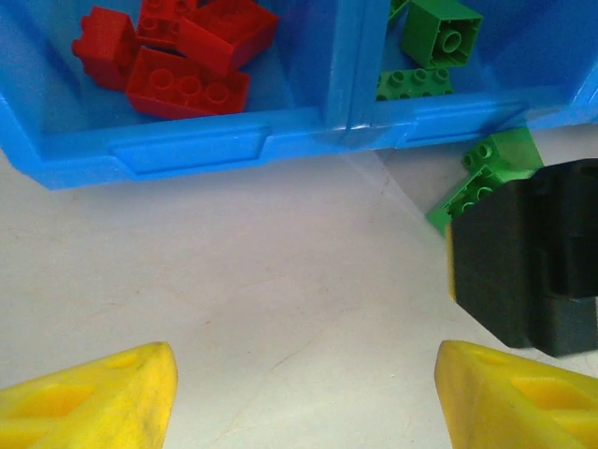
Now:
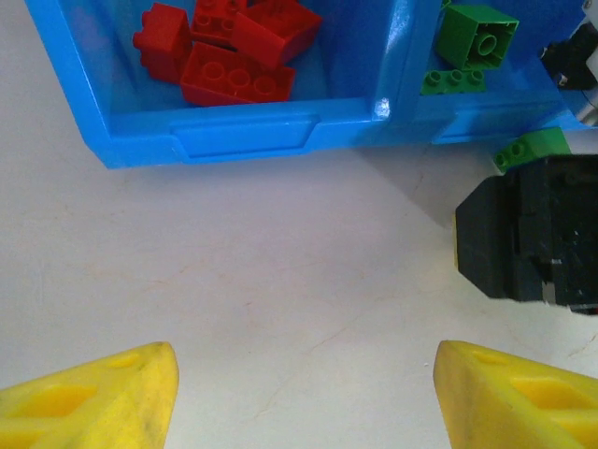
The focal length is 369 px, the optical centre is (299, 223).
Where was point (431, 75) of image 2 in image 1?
[393, 75]
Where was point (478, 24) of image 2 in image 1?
[441, 21]
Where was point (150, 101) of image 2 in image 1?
[98, 112]
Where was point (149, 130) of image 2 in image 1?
[84, 151]
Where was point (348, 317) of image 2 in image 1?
[313, 331]
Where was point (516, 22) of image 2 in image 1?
[480, 18]
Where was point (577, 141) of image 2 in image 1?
[547, 138]
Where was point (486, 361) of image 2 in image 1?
on the gripper
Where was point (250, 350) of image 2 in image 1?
[211, 371]
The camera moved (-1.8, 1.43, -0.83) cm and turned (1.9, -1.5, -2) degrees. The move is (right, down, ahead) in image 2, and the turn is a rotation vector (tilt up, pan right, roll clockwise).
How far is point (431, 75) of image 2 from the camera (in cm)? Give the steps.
Match in image 1: (393, 75)
Lens distortion: small
Without the rotation = (393, 75) rotated by (-1.9, 1.5, 2) degrees = (407, 92)
Shift in x = 407 - 431 = -24 px
Pixels from centre = 407 - 299 = 108 px
Depth = (focal length * move right - pixels from centre * move ahead) / shift = (369 * (-1.8) - 108 * (-0.83)) / (-24) = (-664.2 - (-89.64)) / (-24) = -574.56 / (-24) = 23.9 cm
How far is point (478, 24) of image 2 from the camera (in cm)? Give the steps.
Match in image 1: (441, 21)
Lens distortion: small
Without the rotation = (441, 21) rotated by (-1.9, 1.5, 2) degrees = (456, 40)
Shift in x = 456 - 478 = -22 px
Pixels from centre = 456 - 299 = 157 px
Depth = (focal length * move right - pixels from centre * move ahead) / shift = (369 * (-1.8) - 157 * (-0.83)) / (-22) = (-664.2 - (-130.31)) / (-22) = -533.89 / (-22) = 24.3 cm
